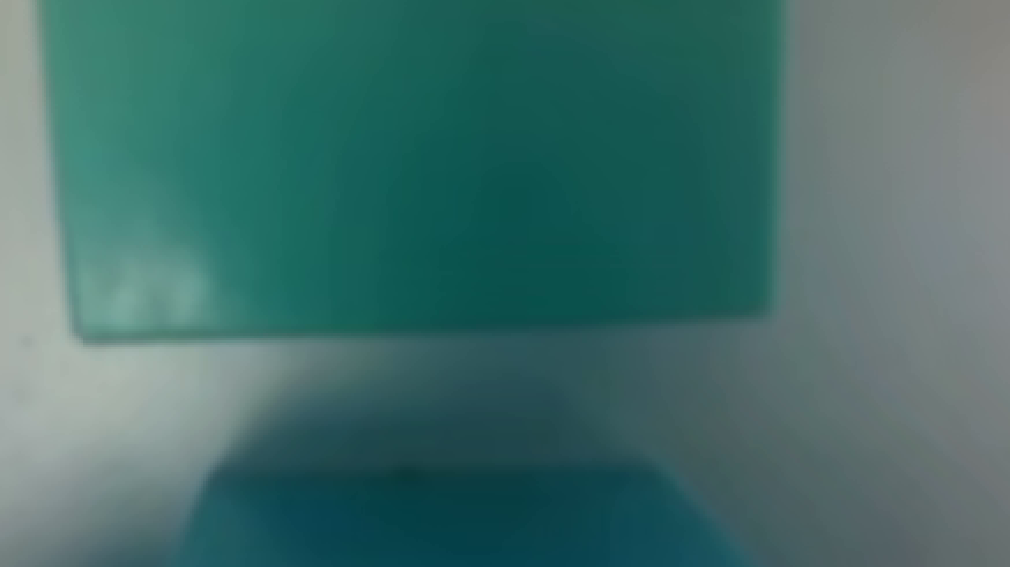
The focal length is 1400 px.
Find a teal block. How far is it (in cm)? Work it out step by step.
Pixel: (329, 128)
Opposite edges: (54, 133), (775, 133)
Apparent size = 775 - 54 = 721 px
Real size ~ 4.3 cm
Distance = focal length * real size / apparent size = 1400 * 4.3 / 721 = 8.3 cm
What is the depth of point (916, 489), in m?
0.114
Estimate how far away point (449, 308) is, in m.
0.087
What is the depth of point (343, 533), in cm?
10.3
